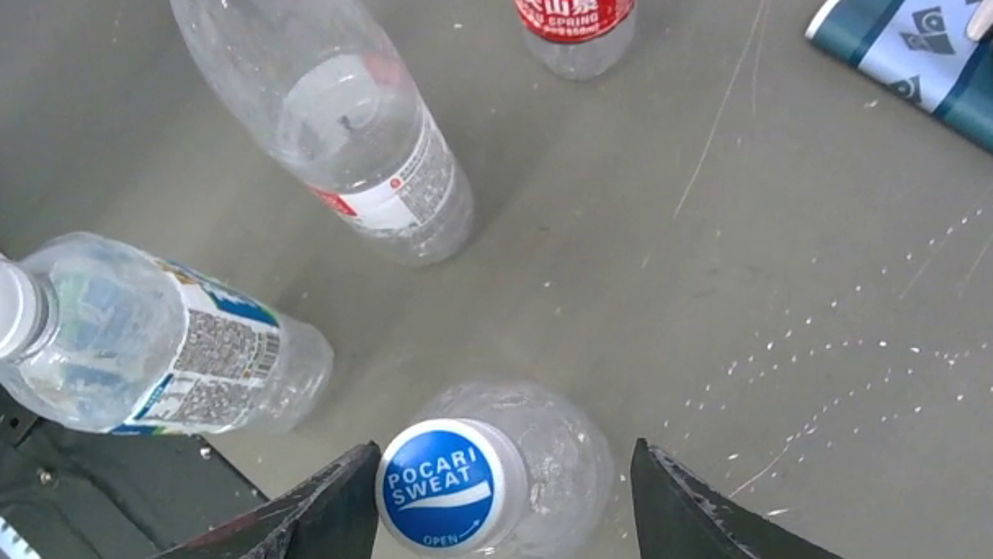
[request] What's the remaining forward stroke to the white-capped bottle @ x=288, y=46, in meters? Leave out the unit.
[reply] 0.121
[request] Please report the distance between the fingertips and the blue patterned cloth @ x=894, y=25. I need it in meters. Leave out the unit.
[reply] 0.340
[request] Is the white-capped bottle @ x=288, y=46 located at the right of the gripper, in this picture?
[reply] No.
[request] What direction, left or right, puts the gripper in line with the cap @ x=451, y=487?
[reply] left
